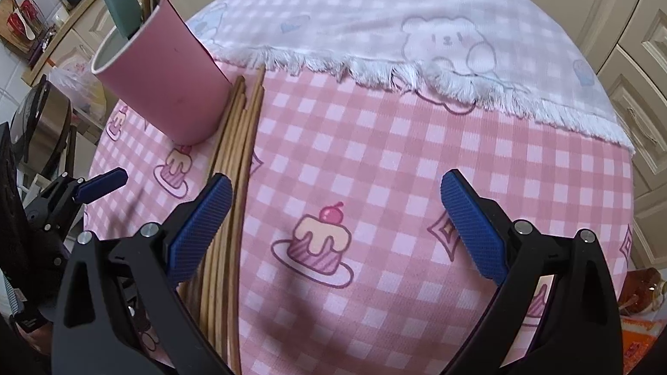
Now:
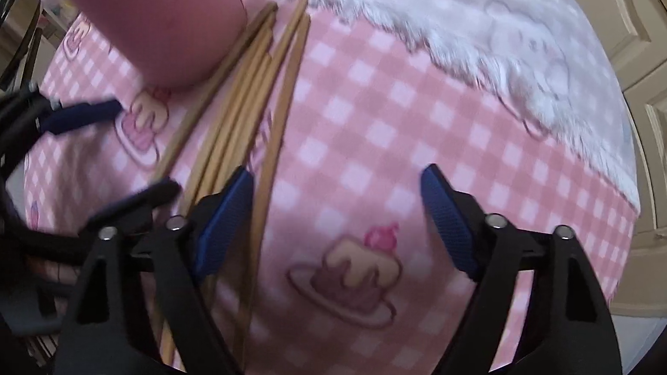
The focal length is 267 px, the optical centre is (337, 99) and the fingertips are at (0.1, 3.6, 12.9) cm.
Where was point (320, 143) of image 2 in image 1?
[284, 156]
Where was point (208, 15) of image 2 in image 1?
[202, 91]
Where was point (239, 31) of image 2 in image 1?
[228, 96]
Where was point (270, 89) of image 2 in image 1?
[247, 129]
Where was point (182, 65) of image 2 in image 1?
[194, 126]
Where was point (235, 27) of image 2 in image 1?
[225, 95]
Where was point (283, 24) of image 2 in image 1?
[251, 87]
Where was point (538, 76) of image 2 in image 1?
[457, 63]
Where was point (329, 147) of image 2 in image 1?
[289, 158]
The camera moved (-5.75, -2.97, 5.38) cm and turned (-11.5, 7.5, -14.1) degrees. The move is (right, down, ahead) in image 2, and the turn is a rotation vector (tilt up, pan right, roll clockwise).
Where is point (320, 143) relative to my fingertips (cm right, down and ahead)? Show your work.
In image 1: (284, 156)
Lens distortion: small
With the camera's turn undone = (284, 156) rotated by (11.5, -7.5, 14.1) degrees = (242, 84)
Parallax in x = 242 - 320 = -78 px
Pixels from centre = 242 - 337 = -95 px
Depth = (focal length × move right - pixels from centre × move ahead) / parallax = (267 × (-5.75) - (-95) × 5.38) / (-78) = (-1535.25 - (-511.1)) / (-78) = -1024.15 / (-78) = 13.1 cm
Right of the camera = (x - centre x) × depth / focal length = (320 - 337) × 13.1 / 267 = -0.8 cm
Down from the camera = (y - centre y) × depth / focal length = (143 - 99) × 13.1 / 267 = 2.2 cm
From the fingertips = (right, down, depth) - fingertips = (-0.8, 2.2, 13.1) - (0.1, 3.6, 12.9) = (-0.9, -1.4, 0.2) cm
Between the fingers? maybe
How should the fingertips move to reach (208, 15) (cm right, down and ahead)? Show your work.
In image 1: (202, 91)
Lens distortion: too large to triangulate
Estimated depth ≈ 11.3 cm
Right of the camera ≈ -6.2 cm
Down from the camera ≈ -4.0 cm
From the fingertips = (right, down, depth) - fingertips = (-6.2, -4.0, 11.3) - (0.1, 3.6, 12.9) = (-6.3, -7.6, -1.6) cm
Between the fingers? no
